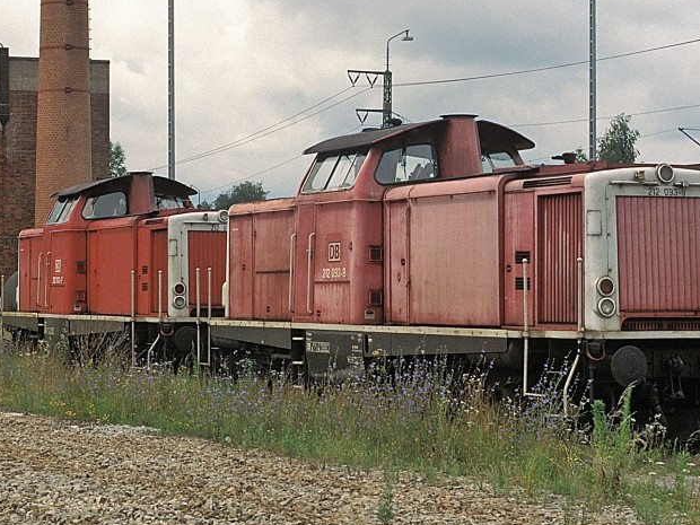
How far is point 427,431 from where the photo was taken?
35.3 ft

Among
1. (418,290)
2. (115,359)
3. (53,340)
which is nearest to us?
(418,290)

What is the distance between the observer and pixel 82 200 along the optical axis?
2145cm

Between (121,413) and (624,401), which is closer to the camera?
(624,401)

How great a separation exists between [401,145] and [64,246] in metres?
9.12

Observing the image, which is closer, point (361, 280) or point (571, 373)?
point (571, 373)

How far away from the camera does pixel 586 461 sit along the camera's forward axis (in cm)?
964

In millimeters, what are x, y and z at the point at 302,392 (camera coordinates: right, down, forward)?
(-517, 1392, 13015)

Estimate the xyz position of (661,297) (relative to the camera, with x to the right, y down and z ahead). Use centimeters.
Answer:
(295, 33, 1191)

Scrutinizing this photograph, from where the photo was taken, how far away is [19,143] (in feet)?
153

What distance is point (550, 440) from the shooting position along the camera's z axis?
32.7 feet

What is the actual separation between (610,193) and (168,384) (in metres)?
5.83

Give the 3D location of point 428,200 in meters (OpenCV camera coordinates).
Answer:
(0.85, -0.68, 13.41)

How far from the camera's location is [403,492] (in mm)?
8682

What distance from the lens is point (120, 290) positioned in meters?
19.8

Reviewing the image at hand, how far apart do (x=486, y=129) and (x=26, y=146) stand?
3563 cm

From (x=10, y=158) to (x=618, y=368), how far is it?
39247 millimetres

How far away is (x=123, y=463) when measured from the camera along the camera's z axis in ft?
32.6

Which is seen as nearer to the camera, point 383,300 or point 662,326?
point 662,326

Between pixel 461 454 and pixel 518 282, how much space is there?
8.28 ft

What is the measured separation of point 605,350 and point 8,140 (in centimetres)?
3887

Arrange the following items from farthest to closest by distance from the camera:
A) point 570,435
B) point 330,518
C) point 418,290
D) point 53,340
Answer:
point 53,340, point 418,290, point 570,435, point 330,518

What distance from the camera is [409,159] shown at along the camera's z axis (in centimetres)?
1426
